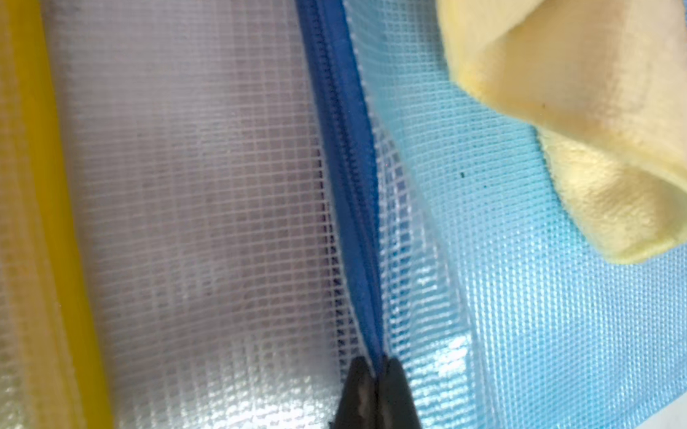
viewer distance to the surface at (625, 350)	183 millimetres
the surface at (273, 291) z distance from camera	116 millimetres
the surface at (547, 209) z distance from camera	142 millimetres
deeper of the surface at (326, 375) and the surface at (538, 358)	the surface at (538, 358)
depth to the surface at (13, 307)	92 millimetres
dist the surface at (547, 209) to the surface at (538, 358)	53 millimetres
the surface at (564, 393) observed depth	170 millimetres
